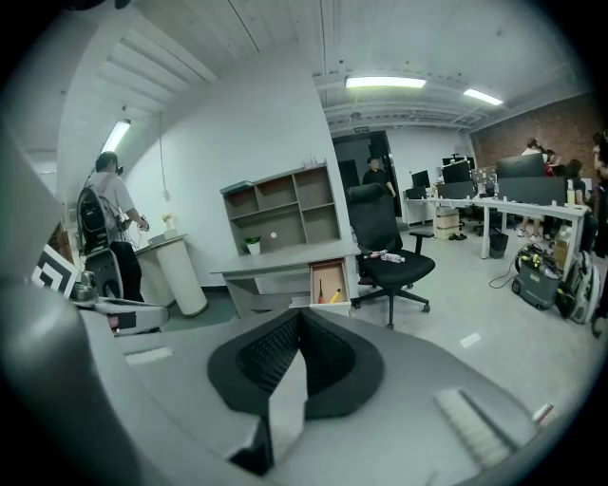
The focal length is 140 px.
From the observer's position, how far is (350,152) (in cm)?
333.8

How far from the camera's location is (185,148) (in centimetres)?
119.8

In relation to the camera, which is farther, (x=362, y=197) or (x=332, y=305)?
(x=362, y=197)

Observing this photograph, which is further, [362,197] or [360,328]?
[362,197]

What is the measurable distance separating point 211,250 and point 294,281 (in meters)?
0.943

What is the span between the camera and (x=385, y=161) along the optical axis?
10.175 feet

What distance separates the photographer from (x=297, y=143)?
1.044m

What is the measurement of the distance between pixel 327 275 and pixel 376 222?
0.811 m

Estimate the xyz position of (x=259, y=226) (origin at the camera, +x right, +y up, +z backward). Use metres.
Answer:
(-0.375, 0.088, -1.247)

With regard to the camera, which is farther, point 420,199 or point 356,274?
point 420,199

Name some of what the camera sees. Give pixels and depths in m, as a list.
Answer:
- drawer (328, 280): 0.820 m

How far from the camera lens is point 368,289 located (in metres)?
1.405

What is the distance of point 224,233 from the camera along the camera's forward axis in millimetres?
1315

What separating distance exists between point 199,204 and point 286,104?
1.269 metres

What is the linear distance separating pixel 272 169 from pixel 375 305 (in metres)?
1.557

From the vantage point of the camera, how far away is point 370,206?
1.328 meters

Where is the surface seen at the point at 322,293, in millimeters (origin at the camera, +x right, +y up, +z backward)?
(114, -324, -774)

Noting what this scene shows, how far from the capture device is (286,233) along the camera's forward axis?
4.026 feet
